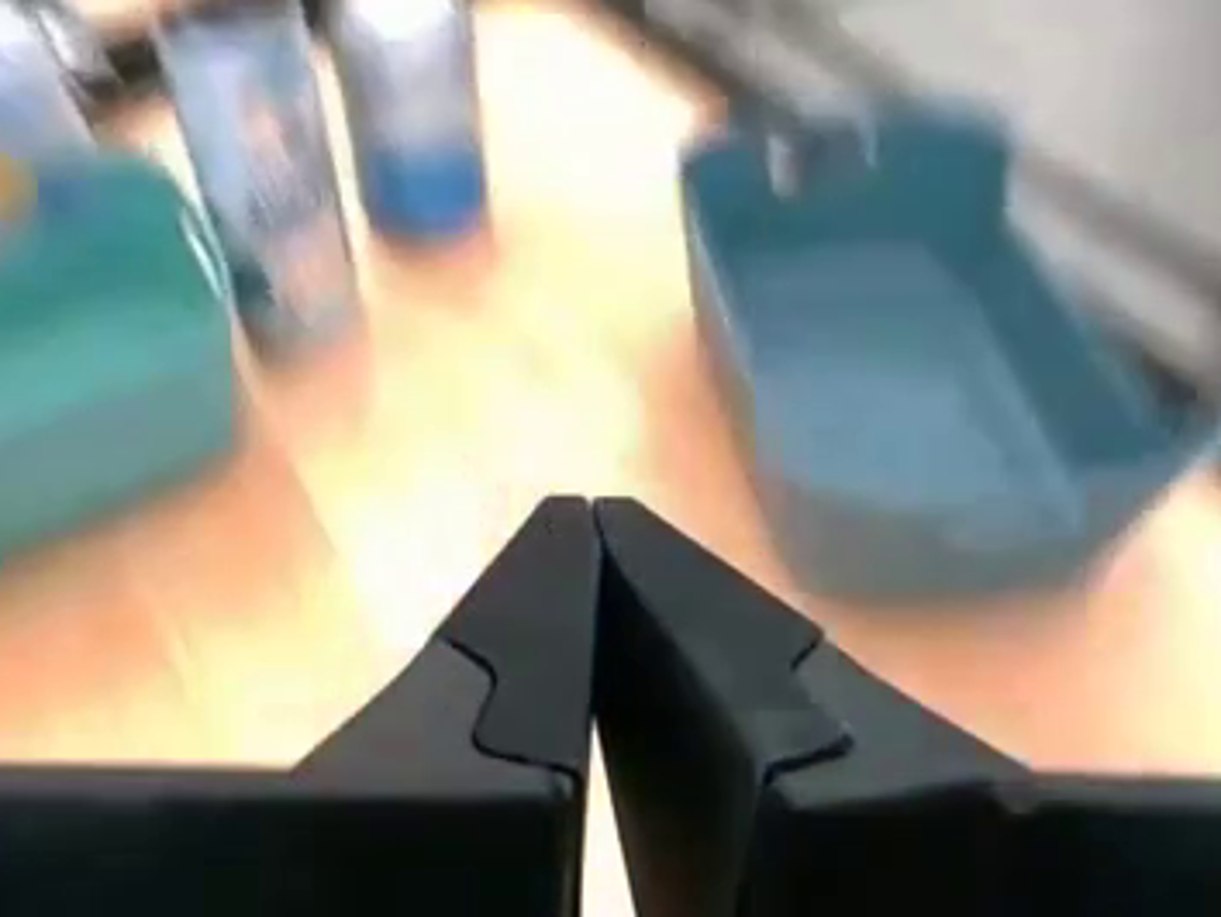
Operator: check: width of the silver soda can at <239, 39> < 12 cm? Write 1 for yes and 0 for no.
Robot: 1
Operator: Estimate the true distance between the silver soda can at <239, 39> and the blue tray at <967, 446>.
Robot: 31.8 cm
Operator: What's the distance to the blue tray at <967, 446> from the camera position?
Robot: 43.6 cm
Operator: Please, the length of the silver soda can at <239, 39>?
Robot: 15.1 cm
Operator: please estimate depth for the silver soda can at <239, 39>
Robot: 40.7 cm
